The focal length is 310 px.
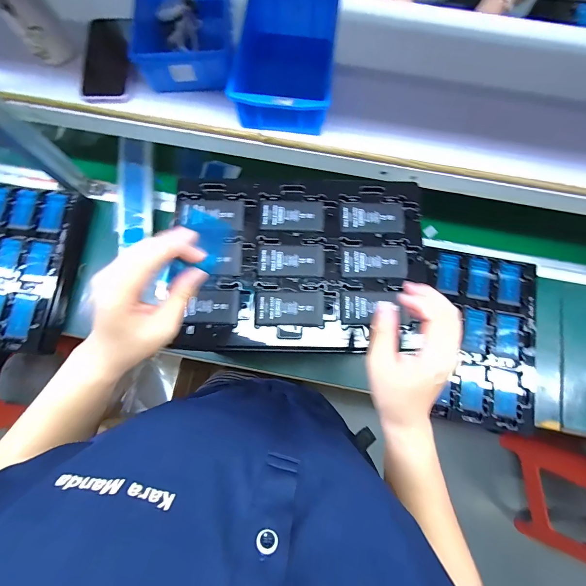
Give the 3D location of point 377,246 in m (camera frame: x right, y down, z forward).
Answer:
(0.114, -0.063, 0.415)

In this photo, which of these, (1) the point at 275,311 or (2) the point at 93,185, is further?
(2) the point at 93,185

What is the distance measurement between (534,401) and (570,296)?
0.785 feet

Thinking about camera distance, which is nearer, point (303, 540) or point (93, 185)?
point (303, 540)

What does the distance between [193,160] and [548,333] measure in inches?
32.66

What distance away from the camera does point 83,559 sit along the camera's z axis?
151 mm

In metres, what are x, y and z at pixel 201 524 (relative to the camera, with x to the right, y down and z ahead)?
(-0.053, 0.134, 0.178)

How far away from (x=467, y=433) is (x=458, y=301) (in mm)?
1010

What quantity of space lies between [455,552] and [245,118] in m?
0.556

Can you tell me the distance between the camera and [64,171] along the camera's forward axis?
0.609m

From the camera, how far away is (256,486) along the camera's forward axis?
20.5 centimetres

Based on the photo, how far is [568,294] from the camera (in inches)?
25.06

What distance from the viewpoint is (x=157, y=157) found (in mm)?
675

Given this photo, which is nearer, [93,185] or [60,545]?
[60,545]

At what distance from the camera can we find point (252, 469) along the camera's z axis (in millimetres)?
216

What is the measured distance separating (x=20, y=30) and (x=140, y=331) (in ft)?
1.600

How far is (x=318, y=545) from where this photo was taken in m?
0.183

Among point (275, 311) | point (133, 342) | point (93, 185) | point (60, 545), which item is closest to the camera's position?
point (60, 545)

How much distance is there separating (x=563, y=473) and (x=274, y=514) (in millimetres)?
1285

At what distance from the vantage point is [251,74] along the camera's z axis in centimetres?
49.0

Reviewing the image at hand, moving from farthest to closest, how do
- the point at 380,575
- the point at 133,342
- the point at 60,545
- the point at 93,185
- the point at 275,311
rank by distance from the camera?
the point at 93,185, the point at 275,311, the point at 133,342, the point at 380,575, the point at 60,545

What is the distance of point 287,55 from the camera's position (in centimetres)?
49.6

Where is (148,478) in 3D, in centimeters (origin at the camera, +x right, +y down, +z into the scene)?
(-9.0, 11.6, 19.3)
